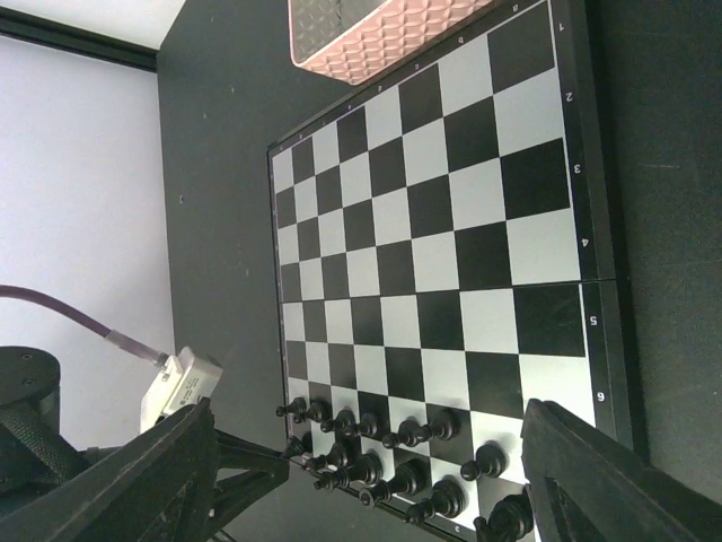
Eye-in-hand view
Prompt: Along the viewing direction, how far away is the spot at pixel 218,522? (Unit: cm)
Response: 30.5 centimetres.

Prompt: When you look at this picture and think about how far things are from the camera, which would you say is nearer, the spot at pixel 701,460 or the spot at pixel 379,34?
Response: The spot at pixel 701,460.

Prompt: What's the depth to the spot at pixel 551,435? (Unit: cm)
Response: 8.0 centimetres.

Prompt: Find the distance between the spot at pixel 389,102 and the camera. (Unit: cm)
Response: 27.3 centimetres.

